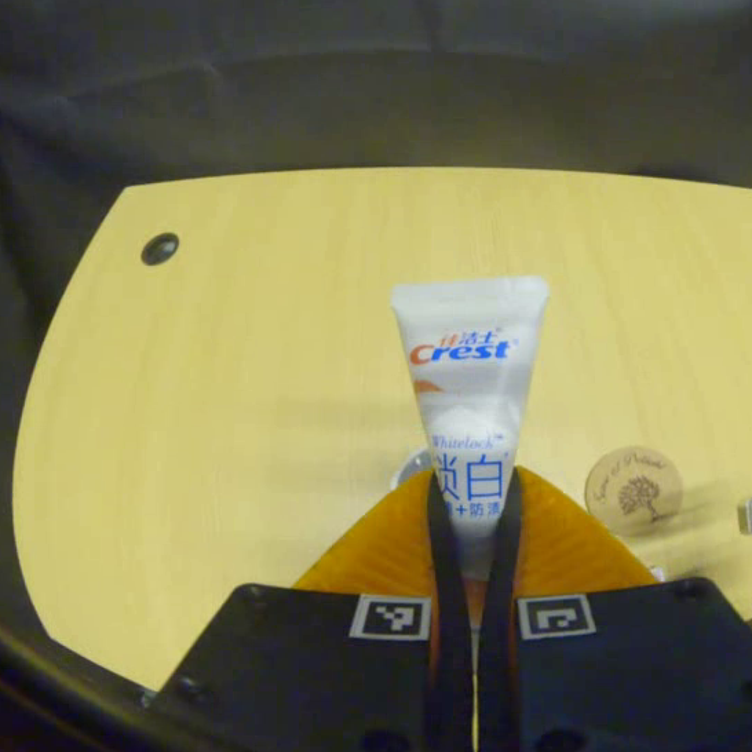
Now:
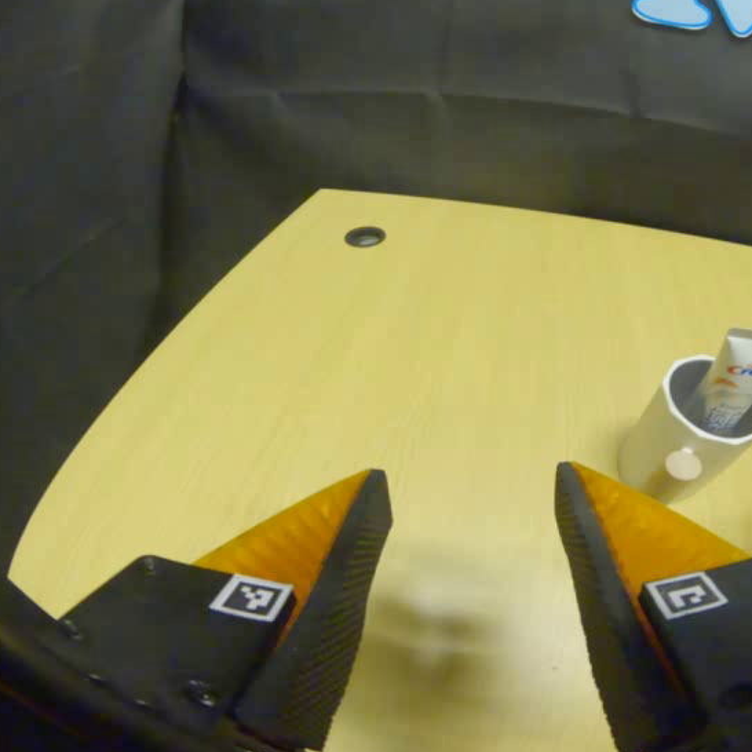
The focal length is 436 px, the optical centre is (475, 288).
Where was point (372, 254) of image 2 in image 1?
[167, 269]
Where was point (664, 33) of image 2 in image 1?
out of view
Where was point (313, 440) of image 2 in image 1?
[150, 493]
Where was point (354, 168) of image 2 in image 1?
[155, 158]
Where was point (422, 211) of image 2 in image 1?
[220, 198]
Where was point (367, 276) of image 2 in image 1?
[165, 300]
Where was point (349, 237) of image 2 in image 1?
[146, 252]
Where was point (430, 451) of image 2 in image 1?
[233, 496]
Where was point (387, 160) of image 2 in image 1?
[183, 141]
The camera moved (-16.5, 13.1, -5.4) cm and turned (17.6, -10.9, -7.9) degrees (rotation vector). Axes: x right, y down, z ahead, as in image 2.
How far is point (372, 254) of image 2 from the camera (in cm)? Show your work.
In image 1: (167, 269)
Lens distortion: too large to triangulate
Depth by eye ≈ 58.9 cm
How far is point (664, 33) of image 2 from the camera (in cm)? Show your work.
In image 1: out of view, so can't triangulate
Depth by eye ≈ 52.2 cm
